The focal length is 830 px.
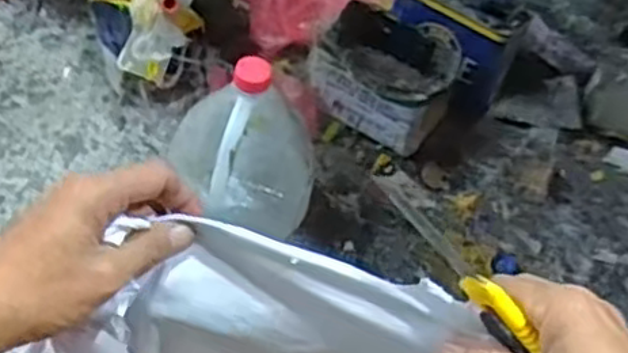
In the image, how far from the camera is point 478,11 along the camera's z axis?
1.081 meters

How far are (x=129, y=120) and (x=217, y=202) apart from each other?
0.810 feet

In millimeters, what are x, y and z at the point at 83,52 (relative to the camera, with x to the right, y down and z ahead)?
(-324, -175, 1152)

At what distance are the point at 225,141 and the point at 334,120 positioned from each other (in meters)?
0.245

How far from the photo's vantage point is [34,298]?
0.371 metres

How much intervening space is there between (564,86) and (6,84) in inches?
29.80

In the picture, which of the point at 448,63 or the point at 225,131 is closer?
the point at 225,131

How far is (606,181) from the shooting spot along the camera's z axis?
1.118 meters

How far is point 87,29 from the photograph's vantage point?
116.8 cm

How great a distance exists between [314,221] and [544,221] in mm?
296

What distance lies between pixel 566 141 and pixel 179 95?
53.4 cm

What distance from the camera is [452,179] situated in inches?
43.26

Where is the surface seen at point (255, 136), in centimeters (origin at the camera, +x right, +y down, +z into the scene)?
(-6.4, -4.4, 91.4)

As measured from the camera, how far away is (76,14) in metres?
1.191

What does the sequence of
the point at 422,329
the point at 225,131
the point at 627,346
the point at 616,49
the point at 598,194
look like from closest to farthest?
the point at 627,346 → the point at 422,329 → the point at 225,131 → the point at 616,49 → the point at 598,194

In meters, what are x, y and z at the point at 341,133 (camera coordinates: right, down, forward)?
(0.035, -0.056, 1.092)

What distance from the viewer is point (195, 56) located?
1.127 metres

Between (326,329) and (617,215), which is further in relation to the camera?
(617,215)

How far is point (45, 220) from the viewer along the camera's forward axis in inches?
15.07

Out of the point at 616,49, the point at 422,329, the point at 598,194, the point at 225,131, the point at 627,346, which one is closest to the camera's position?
the point at 627,346

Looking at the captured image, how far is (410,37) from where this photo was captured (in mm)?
1081

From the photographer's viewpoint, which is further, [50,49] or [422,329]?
[50,49]

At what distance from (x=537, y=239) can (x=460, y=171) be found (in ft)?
0.434
